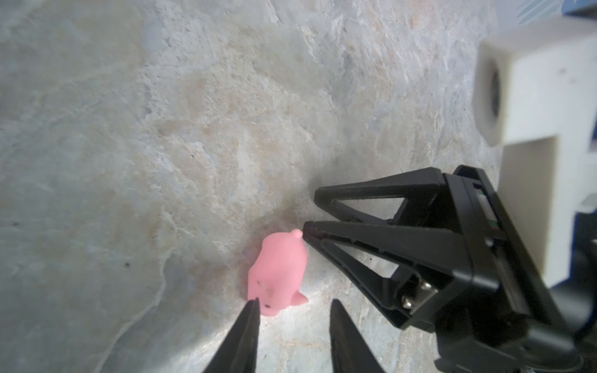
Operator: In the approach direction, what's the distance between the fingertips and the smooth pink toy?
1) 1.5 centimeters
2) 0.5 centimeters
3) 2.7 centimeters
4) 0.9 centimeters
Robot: 3
